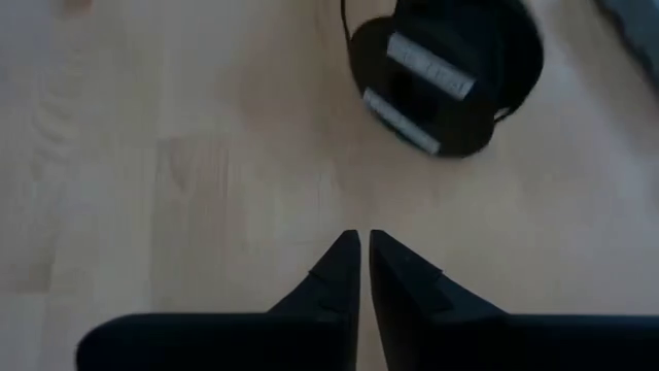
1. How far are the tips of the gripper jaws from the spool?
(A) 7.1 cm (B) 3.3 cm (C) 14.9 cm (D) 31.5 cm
(A) 7.1 cm
